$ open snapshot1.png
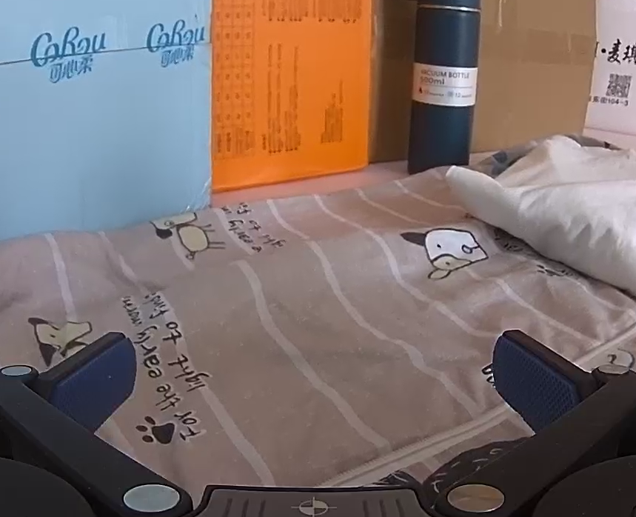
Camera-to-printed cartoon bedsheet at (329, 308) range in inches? Approximately 11.4 inches
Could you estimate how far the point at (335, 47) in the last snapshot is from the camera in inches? Approximately 20.3 inches
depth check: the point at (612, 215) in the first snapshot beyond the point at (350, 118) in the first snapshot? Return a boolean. False
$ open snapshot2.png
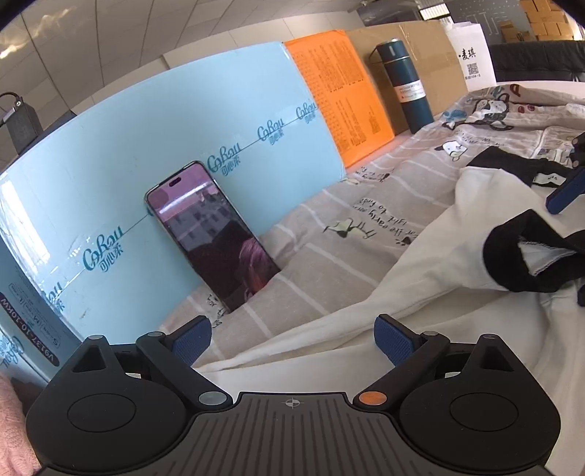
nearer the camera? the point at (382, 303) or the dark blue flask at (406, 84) The point at (382, 303)
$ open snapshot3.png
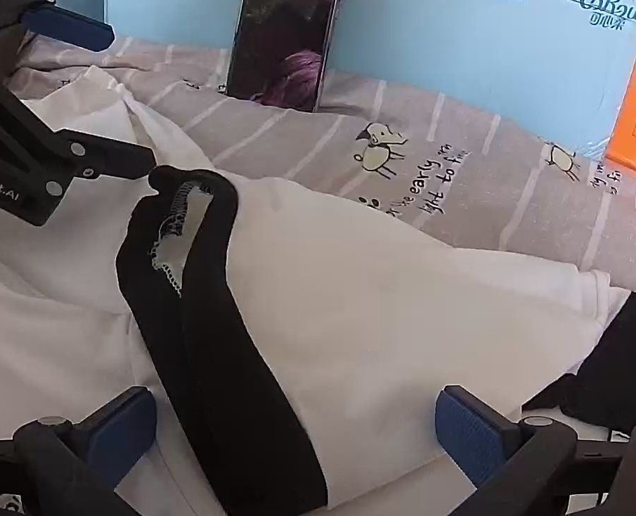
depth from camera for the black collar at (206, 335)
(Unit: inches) Approximately 6.0 inches
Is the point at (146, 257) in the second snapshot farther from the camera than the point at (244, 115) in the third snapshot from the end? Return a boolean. False
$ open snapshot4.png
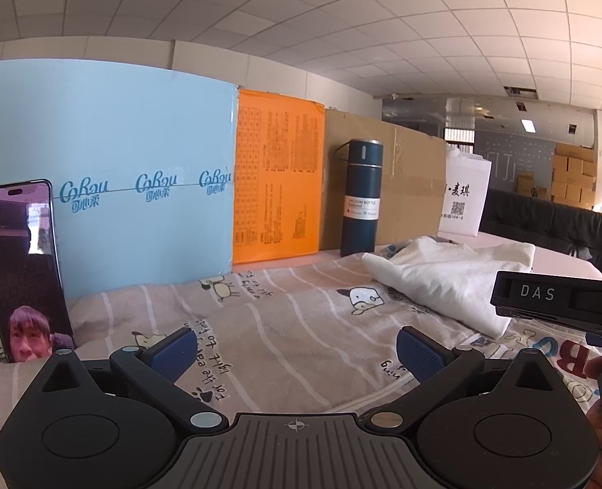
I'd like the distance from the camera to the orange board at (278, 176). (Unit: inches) Approximately 20.5 inches
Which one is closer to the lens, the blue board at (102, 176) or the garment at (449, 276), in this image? The blue board
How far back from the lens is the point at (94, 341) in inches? Approximately 8.3 inches
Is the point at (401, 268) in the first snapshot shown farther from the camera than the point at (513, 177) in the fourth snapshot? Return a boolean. False
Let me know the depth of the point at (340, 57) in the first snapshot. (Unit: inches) Approximately 20.6 inches
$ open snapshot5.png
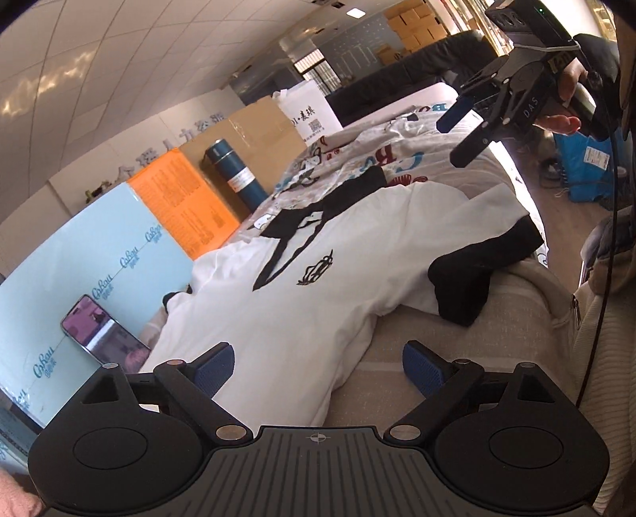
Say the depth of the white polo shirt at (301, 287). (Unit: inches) Approximately 10.6 inches
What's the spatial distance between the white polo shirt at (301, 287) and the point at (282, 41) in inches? Approximately 254.9 inches
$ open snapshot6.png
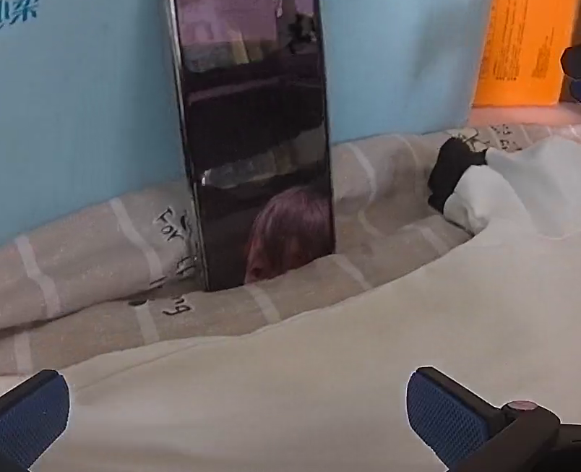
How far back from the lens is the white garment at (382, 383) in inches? Approximately 7.3 inches
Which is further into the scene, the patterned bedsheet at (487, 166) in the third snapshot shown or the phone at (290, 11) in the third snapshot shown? The phone
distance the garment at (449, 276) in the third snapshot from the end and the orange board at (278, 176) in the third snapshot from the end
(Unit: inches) Approximately 12.6 inches
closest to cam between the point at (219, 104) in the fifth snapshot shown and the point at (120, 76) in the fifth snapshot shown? The point at (120, 76) in the fifth snapshot shown
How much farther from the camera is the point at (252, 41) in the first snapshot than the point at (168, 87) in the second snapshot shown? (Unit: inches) 8.5 inches
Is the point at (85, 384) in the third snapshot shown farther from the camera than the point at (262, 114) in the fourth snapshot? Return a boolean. False
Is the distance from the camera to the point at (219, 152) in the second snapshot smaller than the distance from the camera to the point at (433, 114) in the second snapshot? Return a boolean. True
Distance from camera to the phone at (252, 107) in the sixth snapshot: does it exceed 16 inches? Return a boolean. False
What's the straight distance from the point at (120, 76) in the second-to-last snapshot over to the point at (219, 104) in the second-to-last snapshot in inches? Approximately 132.5 inches
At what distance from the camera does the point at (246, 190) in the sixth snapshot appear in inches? Approximately 9.0 inches
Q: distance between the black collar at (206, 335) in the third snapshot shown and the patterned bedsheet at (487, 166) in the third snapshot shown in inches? Approximately 9.0 inches
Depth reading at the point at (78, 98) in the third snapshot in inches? Approximately 14.0 inches
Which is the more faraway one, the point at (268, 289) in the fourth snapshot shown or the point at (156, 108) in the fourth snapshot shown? The point at (268, 289) in the fourth snapshot shown
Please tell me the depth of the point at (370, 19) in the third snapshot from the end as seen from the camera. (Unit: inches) Approximately 105.7 inches
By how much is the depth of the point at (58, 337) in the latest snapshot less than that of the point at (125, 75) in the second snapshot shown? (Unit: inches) 103.3 inches
